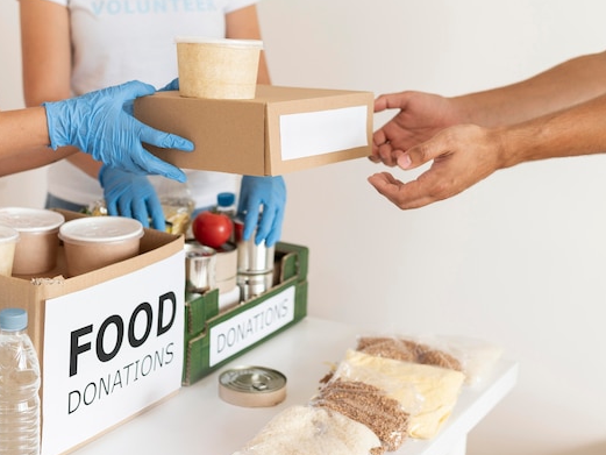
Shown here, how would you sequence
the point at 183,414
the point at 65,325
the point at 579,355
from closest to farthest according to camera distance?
1. the point at 65,325
2. the point at 183,414
3. the point at 579,355

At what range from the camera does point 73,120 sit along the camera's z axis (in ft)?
4.50

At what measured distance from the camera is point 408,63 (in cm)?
265

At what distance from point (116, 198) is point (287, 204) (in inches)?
52.0

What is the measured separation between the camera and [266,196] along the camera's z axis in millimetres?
1777

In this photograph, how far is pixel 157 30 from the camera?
1954 millimetres

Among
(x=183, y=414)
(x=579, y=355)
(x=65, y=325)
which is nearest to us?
(x=65, y=325)

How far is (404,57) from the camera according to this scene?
265 cm

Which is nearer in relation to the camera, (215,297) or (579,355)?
(215,297)

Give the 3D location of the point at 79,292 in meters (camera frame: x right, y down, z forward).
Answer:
(-0.32, 0.09, 1.16)

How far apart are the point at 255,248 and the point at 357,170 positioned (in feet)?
3.89

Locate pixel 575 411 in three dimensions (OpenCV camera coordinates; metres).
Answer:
(0.82, 0.56, 2.52)

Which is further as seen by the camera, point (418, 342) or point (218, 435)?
point (418, 342)

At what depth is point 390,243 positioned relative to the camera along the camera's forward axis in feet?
9.13

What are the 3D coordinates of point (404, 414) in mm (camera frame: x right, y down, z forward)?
(159, 294, 1301)

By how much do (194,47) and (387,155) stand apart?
625 millimetres

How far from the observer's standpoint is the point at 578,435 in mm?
2516

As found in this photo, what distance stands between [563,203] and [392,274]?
62 cm

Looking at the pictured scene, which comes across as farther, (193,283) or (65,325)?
(193,283)

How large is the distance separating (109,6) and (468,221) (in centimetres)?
131

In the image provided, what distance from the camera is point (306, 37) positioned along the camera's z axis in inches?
111

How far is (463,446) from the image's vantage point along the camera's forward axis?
1570 mm

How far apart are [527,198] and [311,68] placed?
2.78 feet
